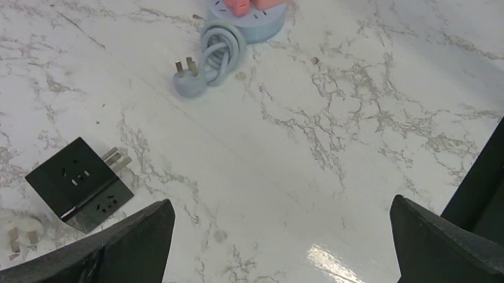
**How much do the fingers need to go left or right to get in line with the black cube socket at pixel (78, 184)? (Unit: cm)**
left: 18.1cm

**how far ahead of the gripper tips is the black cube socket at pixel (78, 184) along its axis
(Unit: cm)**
11.7cm

